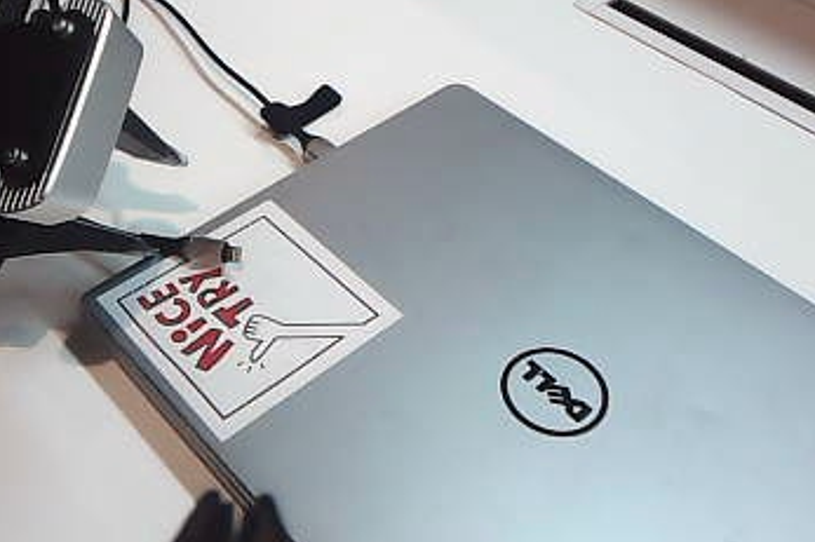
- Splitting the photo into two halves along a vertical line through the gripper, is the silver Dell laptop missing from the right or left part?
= left
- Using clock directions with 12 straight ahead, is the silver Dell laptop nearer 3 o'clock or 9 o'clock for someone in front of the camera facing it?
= 9 o'clock
